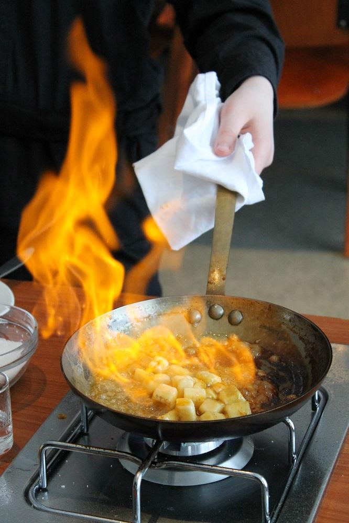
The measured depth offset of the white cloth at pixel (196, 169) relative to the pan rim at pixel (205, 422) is 334 mm.
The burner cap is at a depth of 921 mm.
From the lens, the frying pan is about 1067 mm away.
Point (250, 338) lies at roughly 1046 mm from the camera.
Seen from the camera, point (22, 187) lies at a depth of 1471 mm.
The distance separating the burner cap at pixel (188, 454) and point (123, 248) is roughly 625 mm.
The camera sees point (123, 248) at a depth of 1506 mm.
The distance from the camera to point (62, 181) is 1452 mm.
